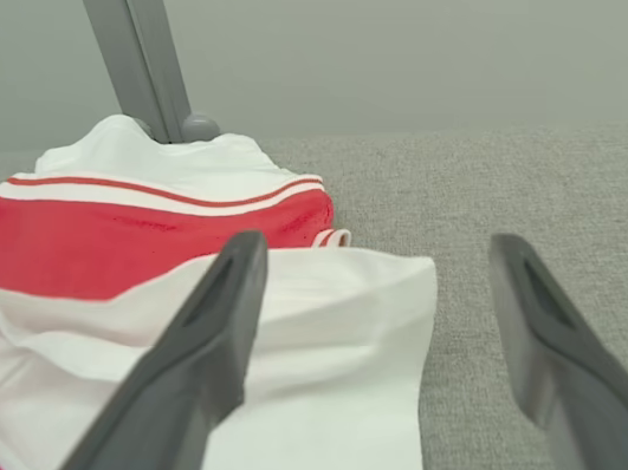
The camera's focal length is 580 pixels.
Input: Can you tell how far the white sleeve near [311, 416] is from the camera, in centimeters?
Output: 18.5 centimeters
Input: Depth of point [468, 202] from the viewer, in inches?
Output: 10.5 inches
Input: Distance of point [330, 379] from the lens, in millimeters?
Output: 190 millimeters
